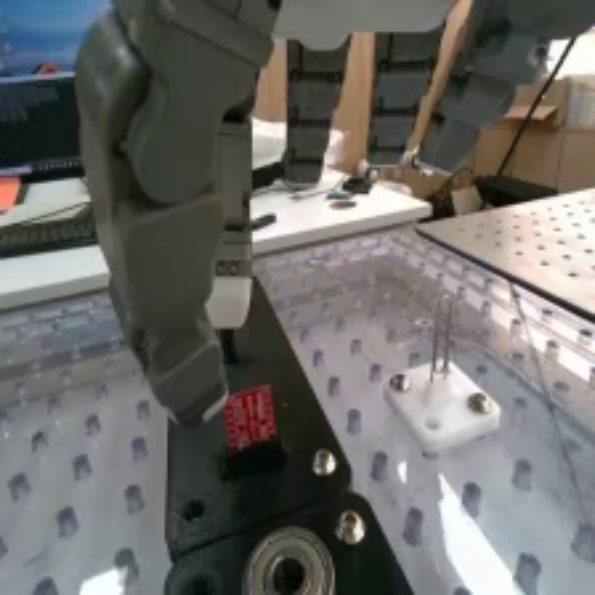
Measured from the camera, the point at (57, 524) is 14.2 cm away.
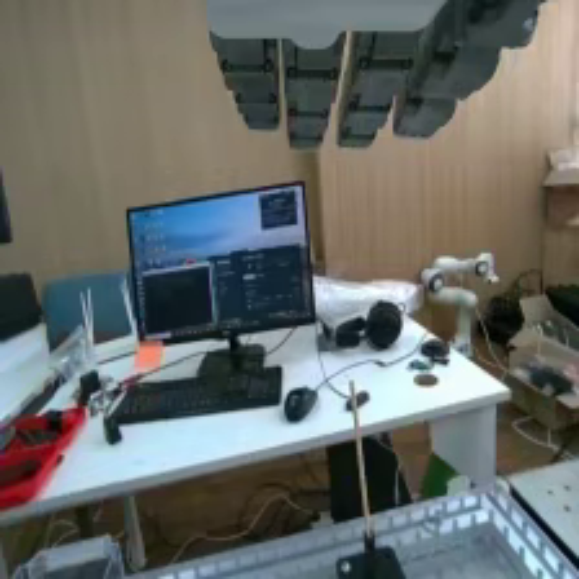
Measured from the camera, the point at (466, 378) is 85.6 cm away.
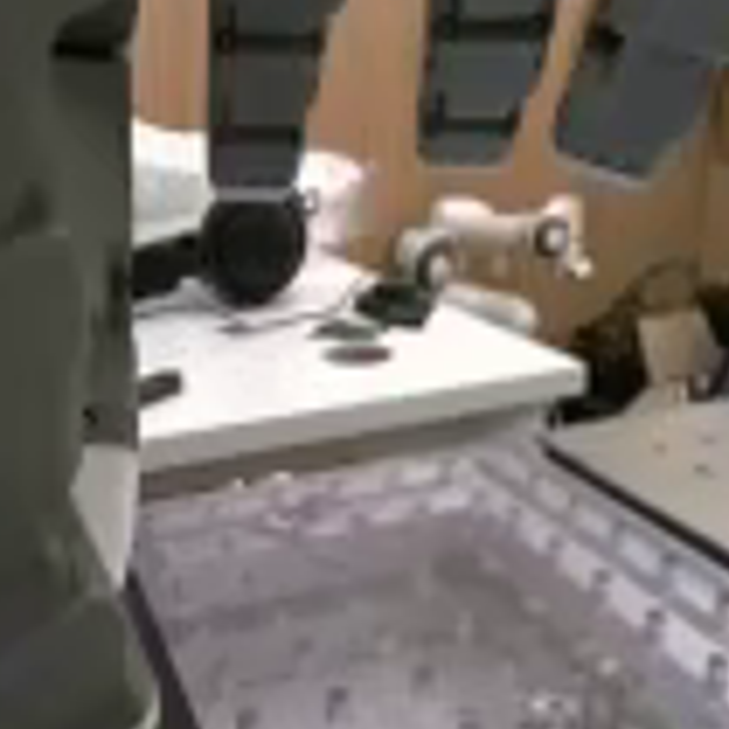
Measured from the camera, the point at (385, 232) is 281.4 cm away.
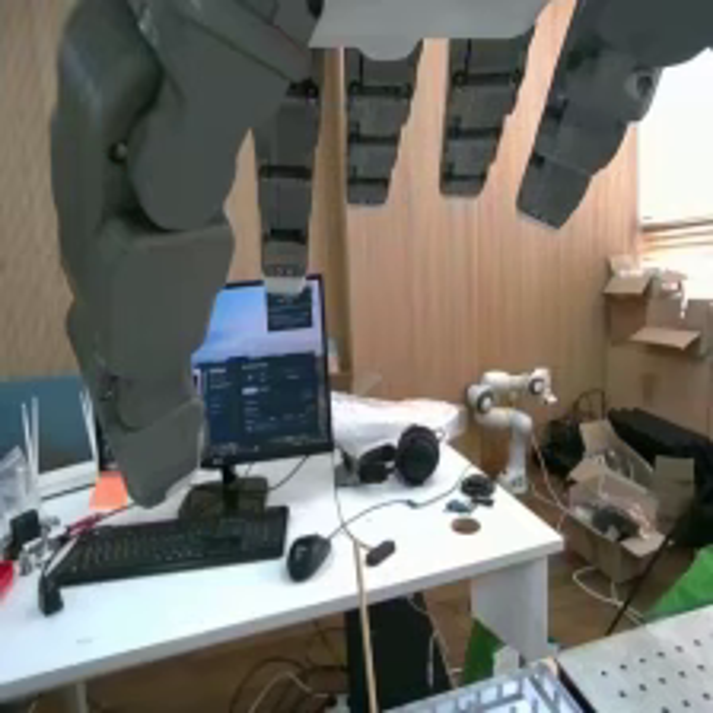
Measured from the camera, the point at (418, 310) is 276.3 cm away.
